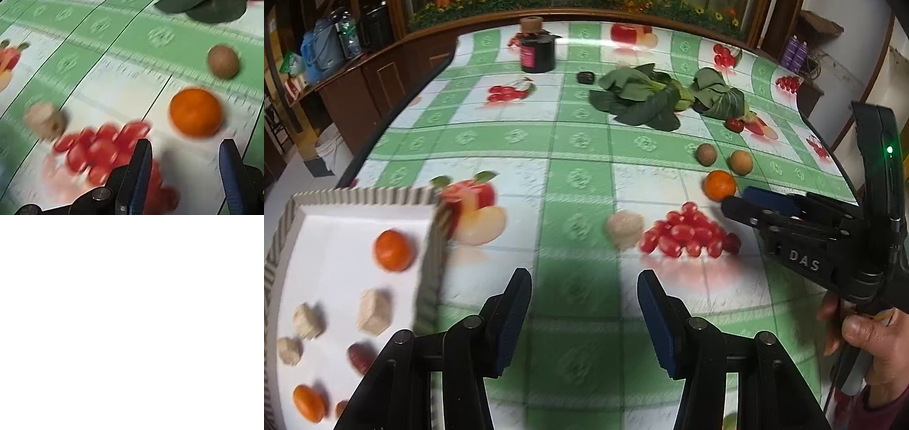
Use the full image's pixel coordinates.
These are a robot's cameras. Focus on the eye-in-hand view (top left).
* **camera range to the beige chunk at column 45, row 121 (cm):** 16.4
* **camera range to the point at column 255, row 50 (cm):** 16.7
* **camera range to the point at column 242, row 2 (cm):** 20.0
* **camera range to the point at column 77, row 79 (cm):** 20.3
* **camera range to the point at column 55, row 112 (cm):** 17.2
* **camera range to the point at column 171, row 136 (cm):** 15.1
